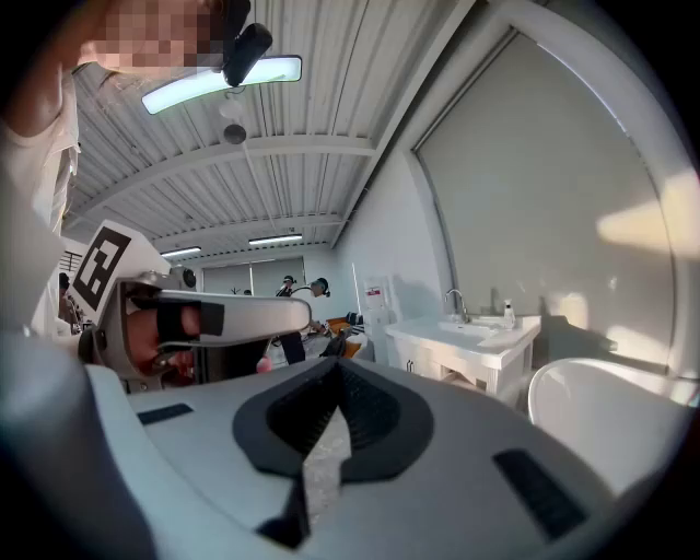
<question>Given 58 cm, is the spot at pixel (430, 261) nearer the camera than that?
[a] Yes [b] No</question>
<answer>b</answer>
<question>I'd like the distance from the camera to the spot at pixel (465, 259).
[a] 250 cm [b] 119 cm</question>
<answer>b</answer>
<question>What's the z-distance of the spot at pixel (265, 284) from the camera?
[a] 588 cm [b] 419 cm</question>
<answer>b</answer>
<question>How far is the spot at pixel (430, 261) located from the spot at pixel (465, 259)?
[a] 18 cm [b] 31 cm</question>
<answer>b</answer>
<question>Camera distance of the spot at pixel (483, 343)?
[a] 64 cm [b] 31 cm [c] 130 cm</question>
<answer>a</answer>
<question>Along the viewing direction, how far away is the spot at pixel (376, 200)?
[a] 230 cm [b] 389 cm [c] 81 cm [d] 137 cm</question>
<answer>a</answer>
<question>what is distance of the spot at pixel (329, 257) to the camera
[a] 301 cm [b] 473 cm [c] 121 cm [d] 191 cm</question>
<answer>b</answer>
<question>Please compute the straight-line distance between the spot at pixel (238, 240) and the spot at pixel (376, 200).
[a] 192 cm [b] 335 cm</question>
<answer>b</answer>
